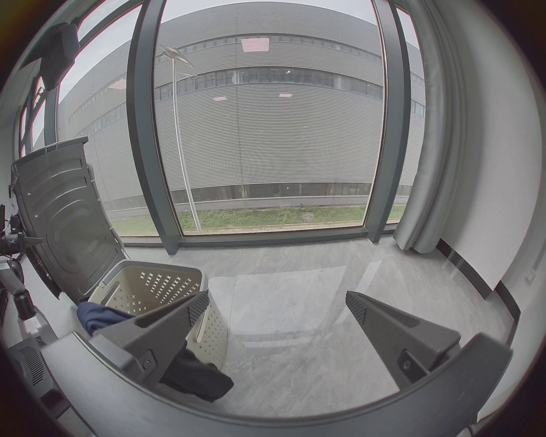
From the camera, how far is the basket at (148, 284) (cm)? 42.2 centimeters
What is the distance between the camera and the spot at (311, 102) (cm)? 67.8 centimeters
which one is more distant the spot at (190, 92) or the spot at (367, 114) The spot at (367, 114)
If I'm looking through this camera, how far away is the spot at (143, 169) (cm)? 61.8 centimeters
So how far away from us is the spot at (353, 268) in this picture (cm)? 78.7 centimeters
